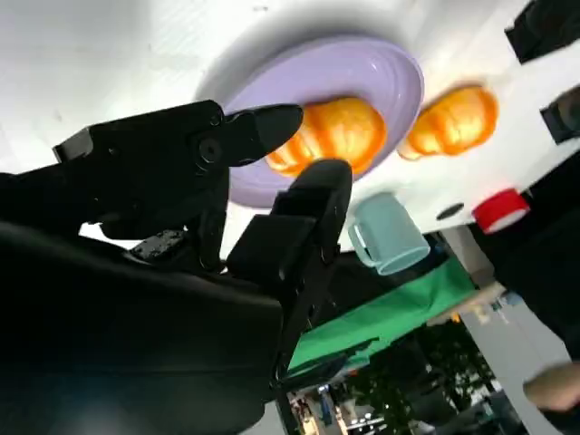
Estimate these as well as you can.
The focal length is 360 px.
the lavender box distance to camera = no lavender box visible
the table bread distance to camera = 0.343 m
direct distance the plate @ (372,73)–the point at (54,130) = 0.233 m
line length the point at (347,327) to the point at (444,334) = 3.600 m
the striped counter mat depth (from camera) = not visible
